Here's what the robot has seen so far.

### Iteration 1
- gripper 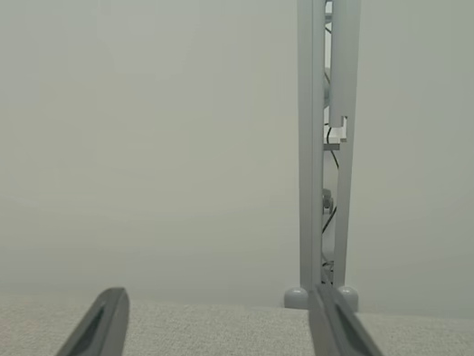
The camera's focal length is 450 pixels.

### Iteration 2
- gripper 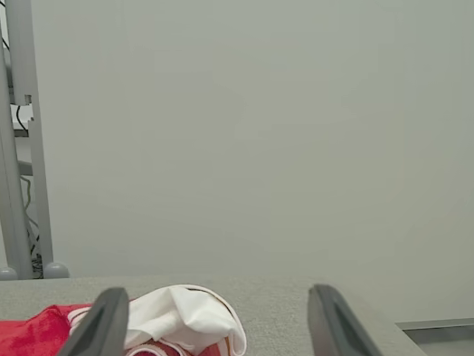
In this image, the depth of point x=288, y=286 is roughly 0.441 m.
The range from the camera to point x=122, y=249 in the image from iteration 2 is 0.742 m.

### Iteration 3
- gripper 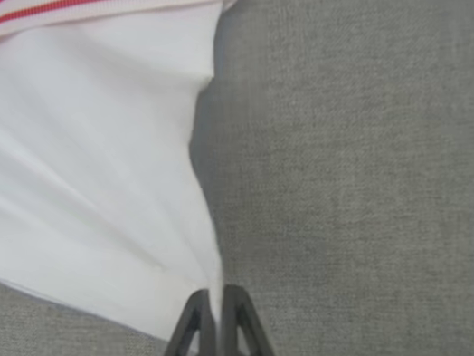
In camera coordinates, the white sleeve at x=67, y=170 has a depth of 0.138 m.
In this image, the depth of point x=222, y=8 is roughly 0.138 m.

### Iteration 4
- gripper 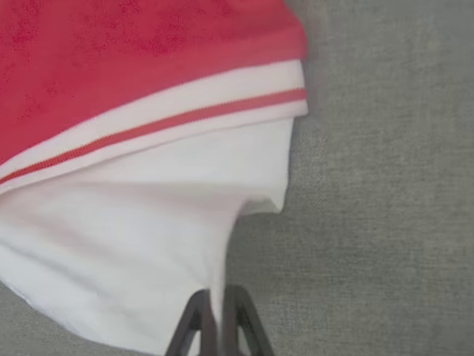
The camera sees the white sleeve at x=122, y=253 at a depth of 0.138 m.

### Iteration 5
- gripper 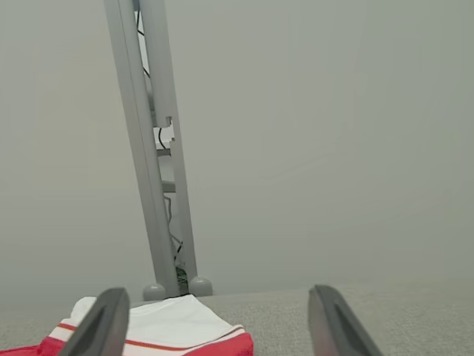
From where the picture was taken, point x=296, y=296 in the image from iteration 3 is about 0.128 m away.
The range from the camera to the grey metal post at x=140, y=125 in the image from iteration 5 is 0.662 m.
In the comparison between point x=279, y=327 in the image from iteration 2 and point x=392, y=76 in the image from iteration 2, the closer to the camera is point x=279, y=327 in the image from iteration 2.
